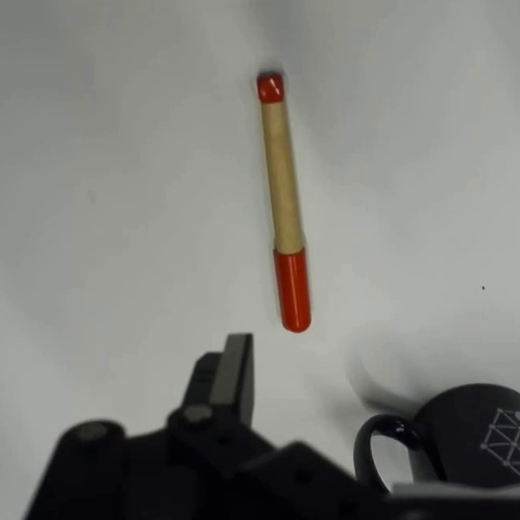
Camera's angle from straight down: 27°
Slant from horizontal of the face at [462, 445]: 90°
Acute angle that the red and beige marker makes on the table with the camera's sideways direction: 84°
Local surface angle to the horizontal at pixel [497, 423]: 88°
